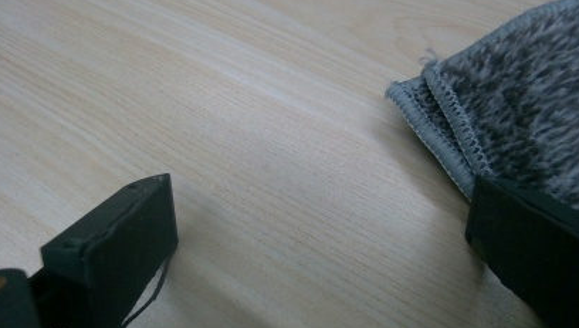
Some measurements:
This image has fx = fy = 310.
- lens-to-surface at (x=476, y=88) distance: 86 mm.
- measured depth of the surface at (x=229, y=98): 125 mm.
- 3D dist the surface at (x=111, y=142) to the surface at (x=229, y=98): 47 mm.
